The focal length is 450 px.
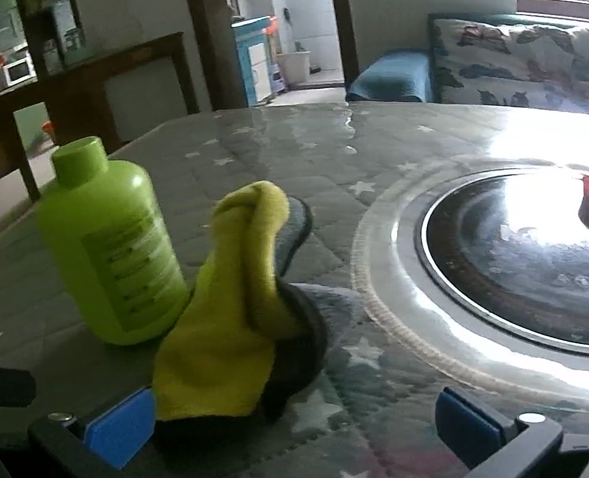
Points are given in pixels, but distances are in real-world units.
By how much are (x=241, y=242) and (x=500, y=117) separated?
43.1cm

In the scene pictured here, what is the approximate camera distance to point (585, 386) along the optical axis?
171 mm

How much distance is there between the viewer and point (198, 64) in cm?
225.4

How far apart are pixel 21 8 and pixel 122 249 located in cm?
326.2

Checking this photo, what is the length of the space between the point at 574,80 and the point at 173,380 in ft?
5.796

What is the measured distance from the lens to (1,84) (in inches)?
138.89

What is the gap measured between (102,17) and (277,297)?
2692 millimetres

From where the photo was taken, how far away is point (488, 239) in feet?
0.951

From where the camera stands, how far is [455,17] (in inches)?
64.83

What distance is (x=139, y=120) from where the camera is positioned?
254.2 cm

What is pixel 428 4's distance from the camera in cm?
171.8

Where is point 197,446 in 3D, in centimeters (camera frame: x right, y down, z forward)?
(-4.3, 9.1, 18.2)

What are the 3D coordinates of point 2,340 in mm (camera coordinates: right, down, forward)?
(-211, 68, 272)

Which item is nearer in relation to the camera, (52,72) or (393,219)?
(393,219)

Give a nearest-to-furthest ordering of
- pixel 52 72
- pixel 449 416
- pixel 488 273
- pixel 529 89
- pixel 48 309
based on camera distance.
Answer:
pixel 449 416, pixel 488 273, pixel 48 309, pixel 529 89, pixel 52 72

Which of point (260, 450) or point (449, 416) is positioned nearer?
point (449, 416)

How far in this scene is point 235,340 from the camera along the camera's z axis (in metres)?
0.195

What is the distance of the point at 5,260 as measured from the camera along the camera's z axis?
386 millimetres

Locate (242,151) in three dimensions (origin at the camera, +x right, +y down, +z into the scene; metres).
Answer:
(-0.058, -0.100, 0.507)

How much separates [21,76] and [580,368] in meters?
4.879

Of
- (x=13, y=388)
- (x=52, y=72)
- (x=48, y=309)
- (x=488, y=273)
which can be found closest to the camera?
(x=13, y=388)

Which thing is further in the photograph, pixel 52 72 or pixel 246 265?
pixel 52 72

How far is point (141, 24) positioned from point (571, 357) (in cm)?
257.2
